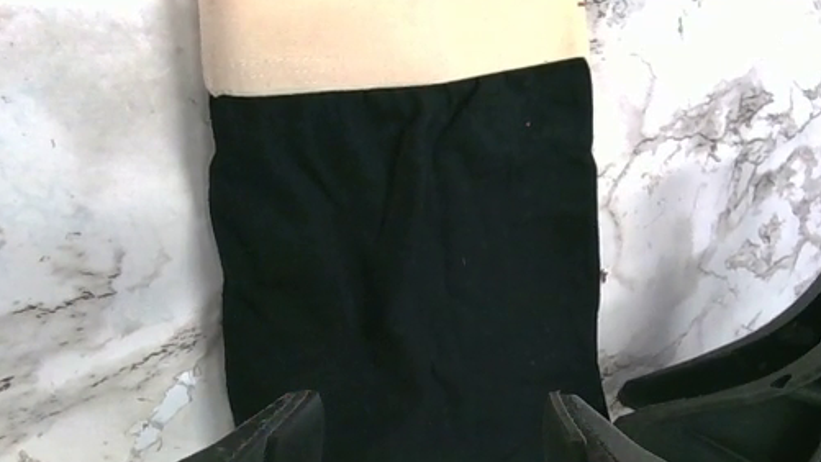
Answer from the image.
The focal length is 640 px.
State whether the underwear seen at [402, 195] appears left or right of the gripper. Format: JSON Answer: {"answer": "left"}
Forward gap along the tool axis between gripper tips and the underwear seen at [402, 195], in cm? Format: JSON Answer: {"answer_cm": 8.6}
